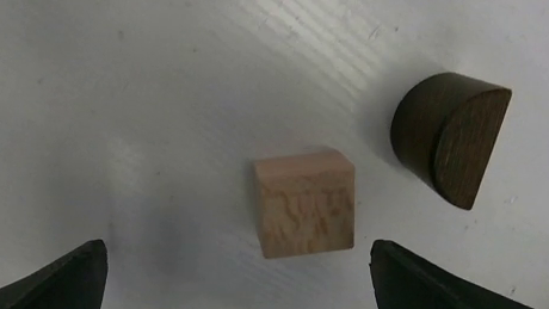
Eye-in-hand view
With the gripper at the image centre, which of its sides is less likely to bump the dark brown rounded wood block at pixel 446,122, left or right? -> Left.
If the image were rotated 180 degrees in its own plane, which side of the dark brown rounded wood block at pixel 446,122 would the tan cube at pixel 306,193 be on, left or right? -> Right.
Measuring in pixels up from the bottom edge of the photo, is the tan cube at pixel 306,193 at a greater height than the dark brown rounded wood block at pixel 446,122? -> No.
